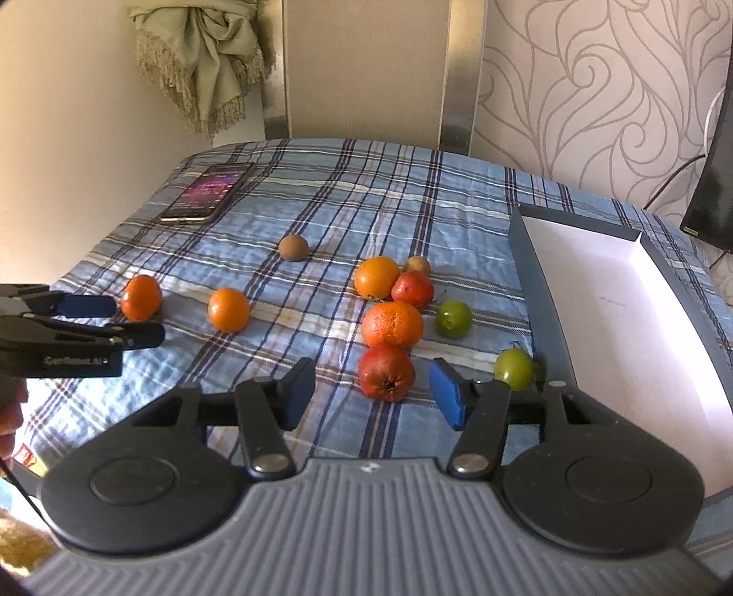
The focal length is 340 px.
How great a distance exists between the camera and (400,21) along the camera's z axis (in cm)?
42.5

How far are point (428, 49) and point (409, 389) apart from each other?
1.659 ft

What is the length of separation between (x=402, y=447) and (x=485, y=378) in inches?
3.06

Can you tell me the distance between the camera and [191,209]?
1.188 feet

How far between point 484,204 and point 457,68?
240mm

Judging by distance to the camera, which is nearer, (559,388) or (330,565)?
(330,565)

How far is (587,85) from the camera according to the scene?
431mm

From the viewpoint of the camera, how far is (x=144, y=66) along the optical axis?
366 mm

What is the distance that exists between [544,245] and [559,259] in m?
0.02

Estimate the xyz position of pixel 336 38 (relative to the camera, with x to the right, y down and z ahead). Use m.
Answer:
(-0.060, -0.411, 0.468)

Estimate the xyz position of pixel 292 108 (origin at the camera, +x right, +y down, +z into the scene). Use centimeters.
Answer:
(-14.7, -32.5, 56.8)

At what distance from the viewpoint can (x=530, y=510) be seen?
41 millimetres

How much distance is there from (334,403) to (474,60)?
1.661 ft

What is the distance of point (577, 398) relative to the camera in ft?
0.24

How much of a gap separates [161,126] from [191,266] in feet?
1.26

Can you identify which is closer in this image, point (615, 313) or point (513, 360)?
point (513, 360)

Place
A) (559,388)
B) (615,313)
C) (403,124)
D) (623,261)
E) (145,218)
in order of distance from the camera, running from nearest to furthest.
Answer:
(559,388) → (615,313) → (623,261) → (145,218) → (403,124)

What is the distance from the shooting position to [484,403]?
0.255ft

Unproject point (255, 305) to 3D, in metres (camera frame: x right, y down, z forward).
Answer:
(-0.092, 0.019, 0.259)

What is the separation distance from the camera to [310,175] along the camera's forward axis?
1.443ft

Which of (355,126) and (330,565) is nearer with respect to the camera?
(330,565)

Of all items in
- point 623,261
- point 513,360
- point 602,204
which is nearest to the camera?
point 513,360

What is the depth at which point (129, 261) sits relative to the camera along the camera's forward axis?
29.7 cm
